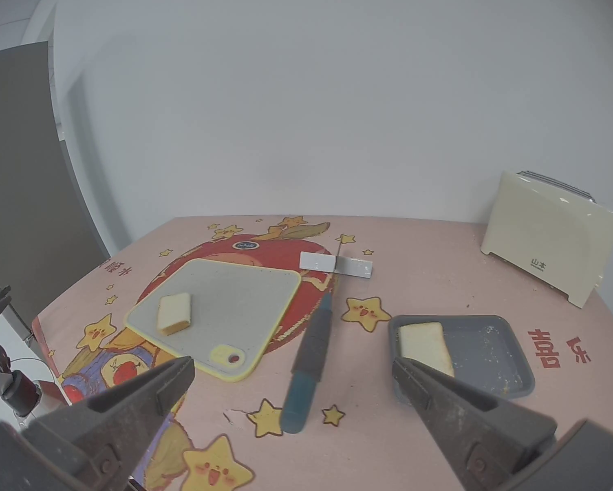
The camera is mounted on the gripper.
The spot at pixel (230,96) vs the spot at pixel (375,286), which is nearer the lens?
spot at pixel (375,286)
The spot at pixel (281,224) vs the spot at pixel (252,289), which is nearer the lens?
spot at pixel (252,289)
The spot at pixel (325,374) vs the spot at pixel (387,93), which is nearer the lens?
spot at pixel (325,374)
If I'm looking through this camera, how far away is the spot at pixel (250,67), in cm? Number only.
41.9
Length of the straight line joining the spot at pixel (325,374) and the spot at pixel (375,286), in cm? Number only.
15.5
Please determine how far apart the spot at pixel (250,67) and the spot at pixel (281,224) are. Measure in cm. Number only.
40.8
